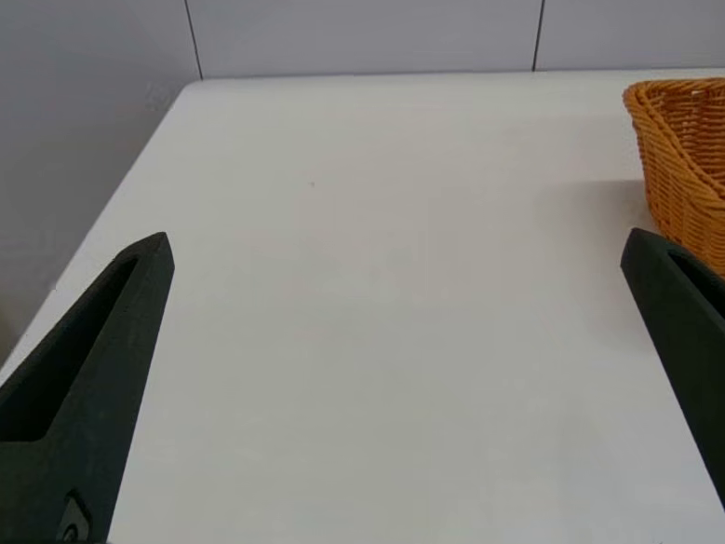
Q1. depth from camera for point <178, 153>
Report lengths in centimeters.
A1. 55.2 centimeters

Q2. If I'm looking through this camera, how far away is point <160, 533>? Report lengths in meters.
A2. 0.282 meters

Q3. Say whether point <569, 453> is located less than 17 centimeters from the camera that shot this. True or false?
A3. false

